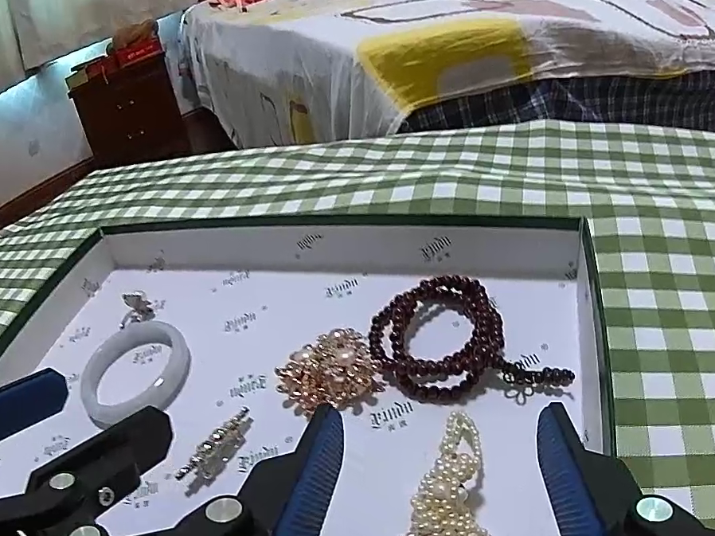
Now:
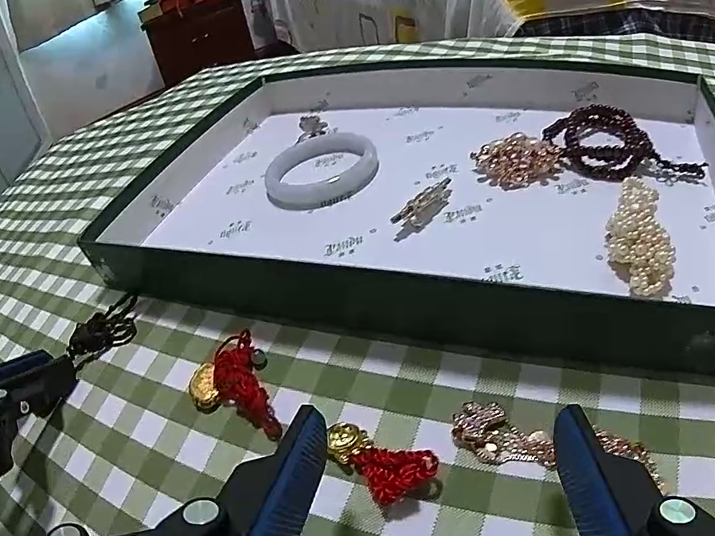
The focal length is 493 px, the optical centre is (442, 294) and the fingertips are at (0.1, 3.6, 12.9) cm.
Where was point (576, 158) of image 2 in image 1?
[401, 372]
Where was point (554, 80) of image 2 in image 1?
[394, 237]
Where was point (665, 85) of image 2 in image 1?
[536, 235]
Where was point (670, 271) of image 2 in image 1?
out of view
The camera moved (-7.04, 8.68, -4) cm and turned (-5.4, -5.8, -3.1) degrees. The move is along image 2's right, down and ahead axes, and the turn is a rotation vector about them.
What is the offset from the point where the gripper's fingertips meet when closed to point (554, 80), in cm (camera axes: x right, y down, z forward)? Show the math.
Same point in image 1: (394, 237)
Lens distortion: too large to triangulate
Depth ≈ 29.9 cm
Right of the camera ≈ 7.5 cm
Down from the camera ≈ -14.2 cm
Offset = (right, down, depth) − fingertips = (7.5, -14.2, 29.9) − (0.1, 3.6, 12.9) = (7.4, -17.8, 17.0) cm
Would the fingertips close on that exact spot? no
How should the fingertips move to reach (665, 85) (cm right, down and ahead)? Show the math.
Same point in image 1: (536, 235)
Lens distortion: too large to triangulate
Depth ≈ 27.5 cm
Right of the camera ≈ 14.5 cm
Down from the camera ≈ -13.5 cm
Offset = (right, down, depth) − fingertips = (14.5, -13.5, 27.5) − (0.1, 3.6, 12.9) = (14.4, -17.1, 14.6) cm
Would the fingertips close on that exact spot? no
